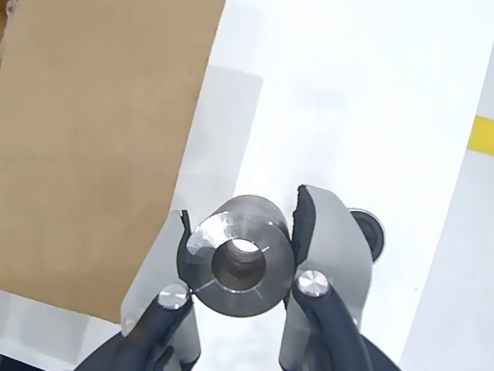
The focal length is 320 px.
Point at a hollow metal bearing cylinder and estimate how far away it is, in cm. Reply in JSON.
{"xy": [239, 260], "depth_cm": 10.6}
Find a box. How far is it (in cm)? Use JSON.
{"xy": [81, 28], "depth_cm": 18.1}
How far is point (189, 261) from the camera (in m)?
0.106
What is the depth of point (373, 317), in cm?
32.4
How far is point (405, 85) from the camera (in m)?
0.312
